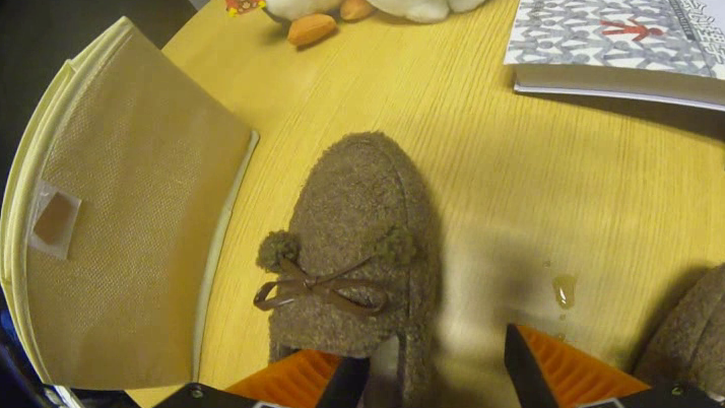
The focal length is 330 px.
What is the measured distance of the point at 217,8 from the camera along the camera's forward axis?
1.530 feet

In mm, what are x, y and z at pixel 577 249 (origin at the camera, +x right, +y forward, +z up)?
(125, 166, -32)

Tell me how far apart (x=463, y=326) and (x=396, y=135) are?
155mm

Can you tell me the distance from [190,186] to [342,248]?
0.477 feet

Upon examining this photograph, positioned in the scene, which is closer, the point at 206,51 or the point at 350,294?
the point at 350,294

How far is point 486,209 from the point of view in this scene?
0.195 m

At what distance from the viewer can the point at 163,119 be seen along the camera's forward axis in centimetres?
18.5

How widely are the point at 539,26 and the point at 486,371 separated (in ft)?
0.893

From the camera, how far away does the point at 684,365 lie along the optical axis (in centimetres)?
8.1

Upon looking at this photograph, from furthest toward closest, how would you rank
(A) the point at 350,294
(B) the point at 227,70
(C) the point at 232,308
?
1. (B) the point at 227,70
2. (C) the point at 232,308
3. (A) the point at 350,294

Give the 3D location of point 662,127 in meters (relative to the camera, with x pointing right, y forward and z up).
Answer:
(0.205, 0.157, 0.064)

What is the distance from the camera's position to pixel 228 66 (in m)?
0.359

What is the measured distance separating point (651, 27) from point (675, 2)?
2.58 inches

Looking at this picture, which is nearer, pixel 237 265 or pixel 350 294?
pixel 350 294

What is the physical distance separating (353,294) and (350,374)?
0.038 m

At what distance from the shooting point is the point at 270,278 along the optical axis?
23.9 cm

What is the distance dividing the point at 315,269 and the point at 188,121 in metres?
0.153

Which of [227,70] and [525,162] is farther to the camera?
[227,70]

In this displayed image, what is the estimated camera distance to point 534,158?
7.51 inches

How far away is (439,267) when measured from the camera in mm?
197

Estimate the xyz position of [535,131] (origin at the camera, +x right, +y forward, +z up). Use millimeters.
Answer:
(113, 195, 56)

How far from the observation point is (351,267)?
14.1 cm

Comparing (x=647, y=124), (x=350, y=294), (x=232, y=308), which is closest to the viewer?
(x=350, y=294)
